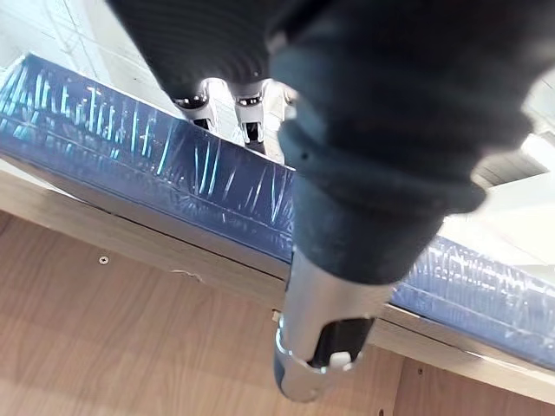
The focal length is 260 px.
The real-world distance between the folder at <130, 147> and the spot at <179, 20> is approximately 5.6 centimetres.
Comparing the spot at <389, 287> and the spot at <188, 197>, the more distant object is the spot at <188, 197>.
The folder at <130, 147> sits 10.6 centimetres from the camera.
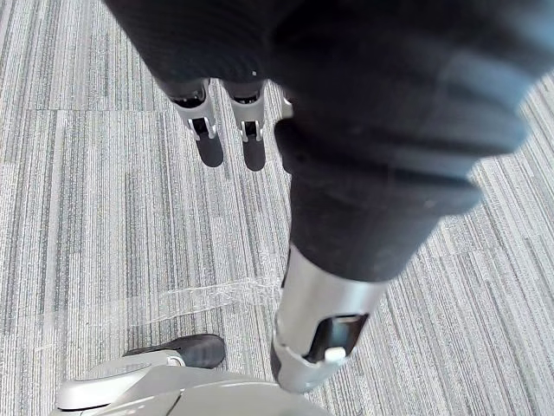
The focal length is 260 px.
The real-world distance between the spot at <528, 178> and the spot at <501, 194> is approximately 20.6 centimetres.
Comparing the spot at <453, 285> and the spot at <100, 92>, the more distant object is the spot at <453, 285>.
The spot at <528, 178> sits 104.3 centimetres from the camera.
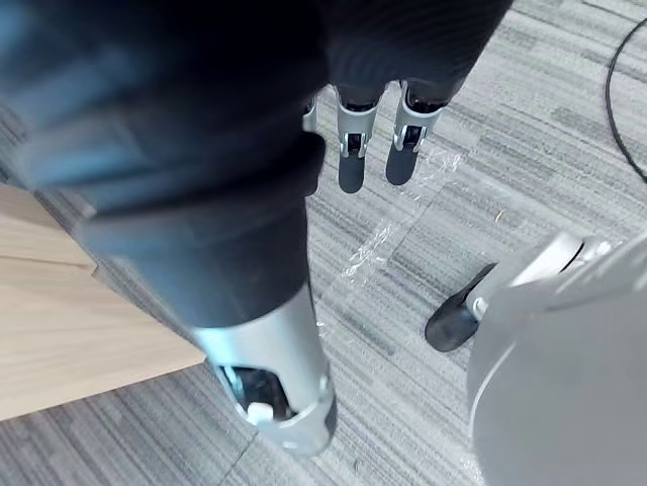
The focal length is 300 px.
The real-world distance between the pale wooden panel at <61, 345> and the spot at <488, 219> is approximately 71.1 centimetres.
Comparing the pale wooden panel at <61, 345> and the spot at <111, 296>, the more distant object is the spot at <111, 296>.
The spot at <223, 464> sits 63.4 centimetres from the camera.
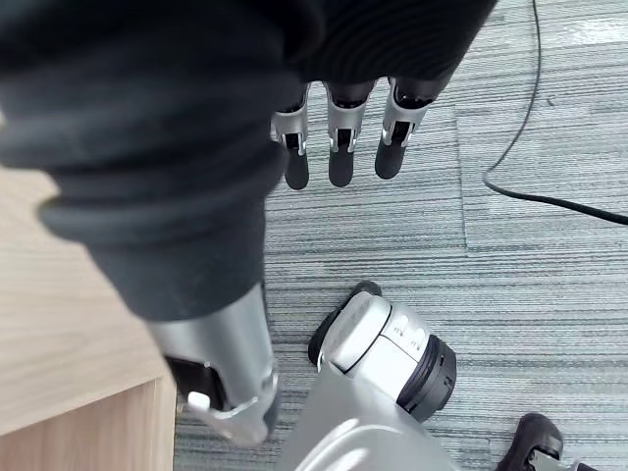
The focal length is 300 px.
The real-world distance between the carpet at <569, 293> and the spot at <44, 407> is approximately 80.1 centimetres.
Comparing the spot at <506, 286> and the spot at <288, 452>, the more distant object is the spot at <506, 286>.
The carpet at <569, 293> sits 52.2 centimetres from the camera.
